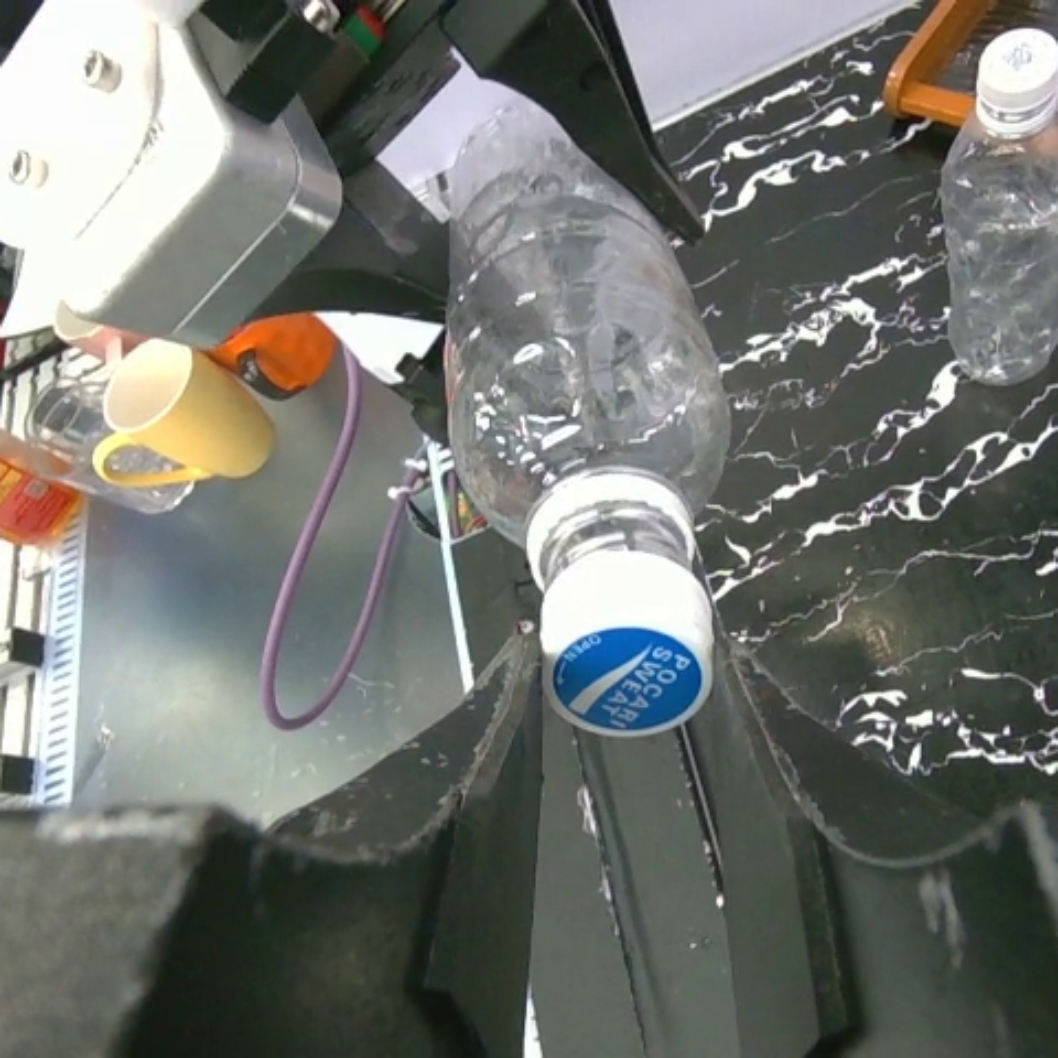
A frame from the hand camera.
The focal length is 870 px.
Check this for me: is the small round white plastic cap seen at (624, 618) wider than 0.05 meters? True or false? -> False
Which 3D move takes the beige mug seen at (179, 406) to the small round white plastic cap seen at (624, 618), stated as camera left/right, up/down and forward/back distances? -> Right 0.326 meters, down 0.106 meters, back 0.477 meters
To land on the beige mug, should the bottle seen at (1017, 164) move up or down on screen? -> Down
To place the bottle at the horizontal centre of the image, should we move it left or right? -> Left
With respect to the camera, is the bottle moved farther or closer when it's brought to the small round white plastic cap seen at (624, 618)? -> Closer
